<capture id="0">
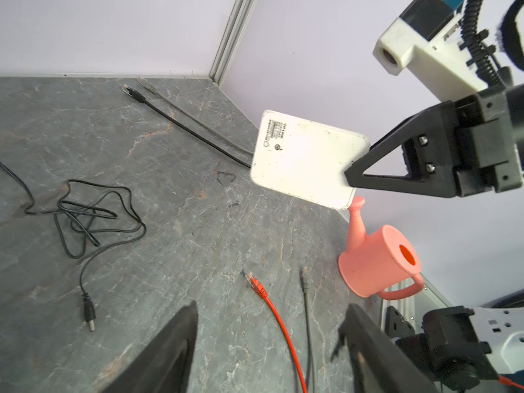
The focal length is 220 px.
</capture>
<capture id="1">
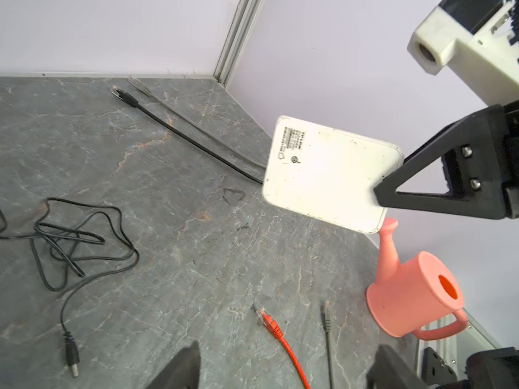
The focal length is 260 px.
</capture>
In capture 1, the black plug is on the left.
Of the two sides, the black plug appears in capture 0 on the left.
